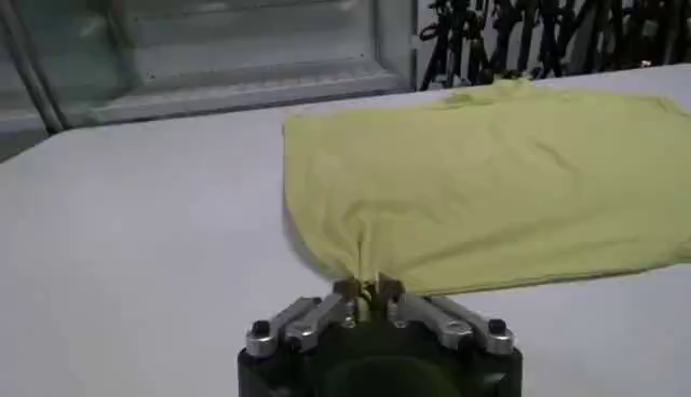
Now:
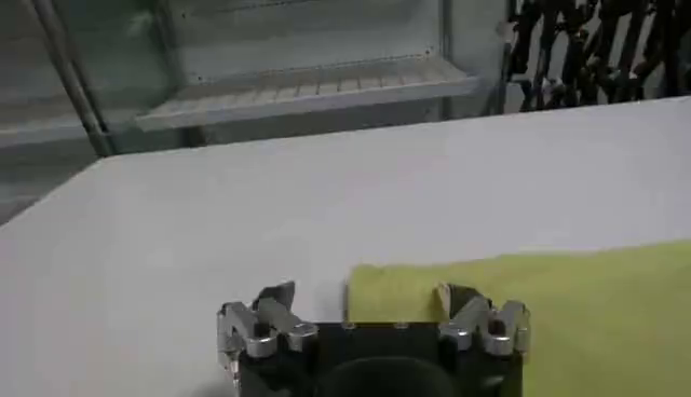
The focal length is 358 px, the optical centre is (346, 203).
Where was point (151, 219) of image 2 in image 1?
[113, 165]
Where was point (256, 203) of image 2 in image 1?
[195, 152]
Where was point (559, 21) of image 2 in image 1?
[465, 28]
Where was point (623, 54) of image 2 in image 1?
[520, 58]
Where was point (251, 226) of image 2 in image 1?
[190, 164]
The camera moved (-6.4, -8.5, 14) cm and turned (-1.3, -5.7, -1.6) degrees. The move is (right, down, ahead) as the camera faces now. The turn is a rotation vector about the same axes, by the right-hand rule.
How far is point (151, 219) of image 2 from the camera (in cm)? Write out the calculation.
In image 1: (113, 165)
Lens distortion: small
Corrected for the turn = (113, 165) rotated by (1.3, 5.7, 1.6) degrees = (161, 153)
Disparity in y = 153 - 219 = -66 px
Pixels from centre = 153 - 203 = -50 px
Depth = (focal length × move down - pixels from centre × move ahead) / disparity = (358 × (-8.5) - (-50) × 14) / (-66) = (-3043 - (-700)) / (-66) = -2343 / (-66) = 35.5 cm
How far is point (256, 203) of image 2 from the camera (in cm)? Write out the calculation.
In image 1: (195, 152)
Lens distortion: small
Corrected for the turn = (195, 152) rotated by (1.3, 5.7, 1.6) degrees = (236, 142)
Disparity in y = 142 - 203 = -61 px
Pixels from centre = 142 - 203 = -61 px
Depth = (focal length × move down - pixels from centre × move ahead) / disparity = (358 × (-8.5) - (-61) × 14) / (-61) = (-3043 - (-854)) / (-61) = -2189 / (-61) = 35.9 cm
